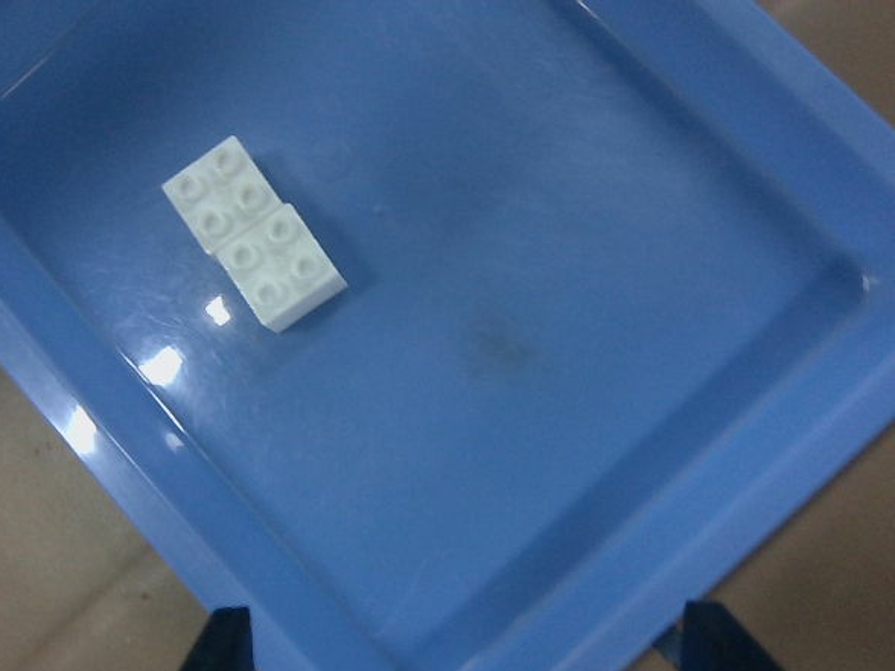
From the viewpoint of this photo, the blue tray seen at (601, 216) is 256 millimetres away.
In the wrist camera image, pointing straight at the blue tray seen at (601, 216) requires the gripper to move up.
The off-center distance of the blue tray seen at (601, 216) from the gripper centerline is 57 millimetres right.
